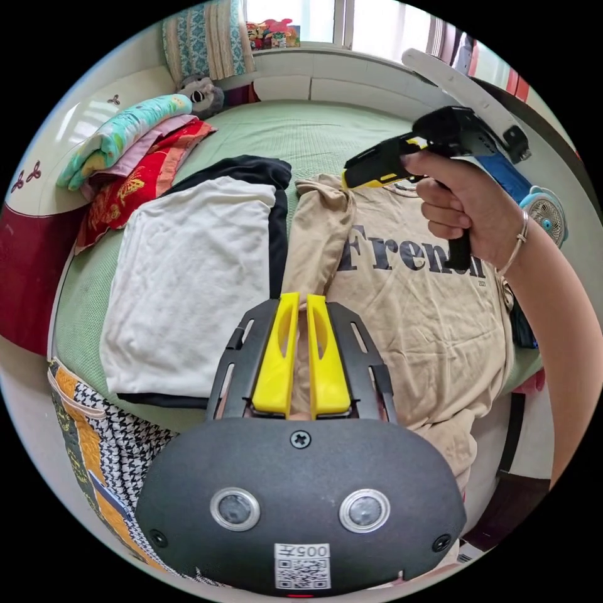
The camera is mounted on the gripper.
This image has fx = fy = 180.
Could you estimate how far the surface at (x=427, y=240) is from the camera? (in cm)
33.5
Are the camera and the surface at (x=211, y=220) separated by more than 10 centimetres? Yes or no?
Yes
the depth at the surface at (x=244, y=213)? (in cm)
24.7
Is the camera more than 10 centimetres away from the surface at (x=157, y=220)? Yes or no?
Yes
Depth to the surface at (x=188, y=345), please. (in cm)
21.7
